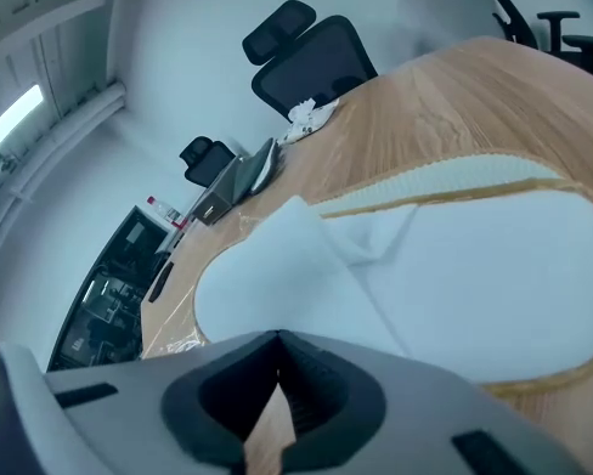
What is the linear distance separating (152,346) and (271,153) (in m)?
0.522

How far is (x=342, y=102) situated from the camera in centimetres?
43.2

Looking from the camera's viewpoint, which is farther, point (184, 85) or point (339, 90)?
point (184, 85)

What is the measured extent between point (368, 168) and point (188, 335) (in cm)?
31.8

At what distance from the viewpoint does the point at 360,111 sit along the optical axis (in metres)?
0.313

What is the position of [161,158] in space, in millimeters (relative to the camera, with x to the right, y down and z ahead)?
(-1906, -1159, 2138)

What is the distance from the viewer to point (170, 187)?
2.380 m

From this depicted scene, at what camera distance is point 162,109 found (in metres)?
1.543

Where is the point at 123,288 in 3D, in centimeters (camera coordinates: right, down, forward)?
(-246.0, 71.2, 193.5)

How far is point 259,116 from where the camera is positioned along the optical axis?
145.0 centimetres

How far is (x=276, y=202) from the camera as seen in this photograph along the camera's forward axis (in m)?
0.296

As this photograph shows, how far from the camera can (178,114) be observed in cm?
157.3

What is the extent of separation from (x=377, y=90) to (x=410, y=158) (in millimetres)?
310

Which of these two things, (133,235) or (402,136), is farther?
(133,235)

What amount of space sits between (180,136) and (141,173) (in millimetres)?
948

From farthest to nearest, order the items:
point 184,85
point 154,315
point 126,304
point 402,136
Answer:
point 126,304
point 184,85
point 154,315
point 402,136

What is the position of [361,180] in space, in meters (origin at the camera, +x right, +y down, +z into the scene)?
(0.069, -0.060, 0.187)

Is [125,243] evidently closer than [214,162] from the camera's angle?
No

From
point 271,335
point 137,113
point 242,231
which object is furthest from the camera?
point 137,113

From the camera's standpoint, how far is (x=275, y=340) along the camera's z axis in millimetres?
91

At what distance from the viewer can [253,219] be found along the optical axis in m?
0.313

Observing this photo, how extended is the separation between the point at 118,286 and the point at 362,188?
317.2 cm

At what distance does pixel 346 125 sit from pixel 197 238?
1.701 ft
